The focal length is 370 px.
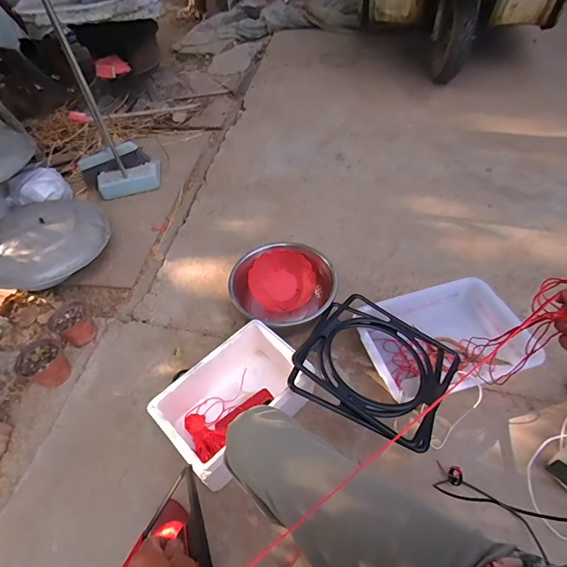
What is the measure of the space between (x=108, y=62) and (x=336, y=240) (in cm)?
167.8

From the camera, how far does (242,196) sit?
160.7cm

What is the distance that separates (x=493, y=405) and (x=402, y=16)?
222.8 centimetres

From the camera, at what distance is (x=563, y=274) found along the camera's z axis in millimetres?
1210

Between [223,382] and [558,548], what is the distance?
0.809m

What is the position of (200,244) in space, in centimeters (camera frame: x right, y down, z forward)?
(-31.3, -14.6, 139.7)

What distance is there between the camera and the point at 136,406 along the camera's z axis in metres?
0.991

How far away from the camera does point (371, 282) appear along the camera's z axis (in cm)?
122.9

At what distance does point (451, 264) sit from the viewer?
125.8cm

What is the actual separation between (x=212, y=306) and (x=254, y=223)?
0.425m

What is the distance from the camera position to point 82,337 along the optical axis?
112.4 centimetres

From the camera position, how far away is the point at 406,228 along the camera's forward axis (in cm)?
138.5

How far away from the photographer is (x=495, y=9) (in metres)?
1.806

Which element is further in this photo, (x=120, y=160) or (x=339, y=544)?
(x=120, y=160)

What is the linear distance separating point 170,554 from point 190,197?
147.5 centimetres

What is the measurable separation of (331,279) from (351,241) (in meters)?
0.273

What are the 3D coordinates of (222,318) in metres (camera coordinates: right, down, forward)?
(-0.194, 0.111, 1.170)

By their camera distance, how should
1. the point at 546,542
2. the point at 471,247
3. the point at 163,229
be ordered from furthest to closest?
the point at 163,229, the point at 471,247, the point at 546,542

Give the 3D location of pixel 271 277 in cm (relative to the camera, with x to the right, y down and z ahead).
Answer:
(-4.1, -2.1, 123.2)

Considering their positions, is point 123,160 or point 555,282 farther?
point 123,160

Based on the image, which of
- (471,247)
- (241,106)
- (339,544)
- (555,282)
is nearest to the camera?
(339,544)

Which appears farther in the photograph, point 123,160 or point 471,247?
point 123,160

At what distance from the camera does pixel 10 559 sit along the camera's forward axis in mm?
773
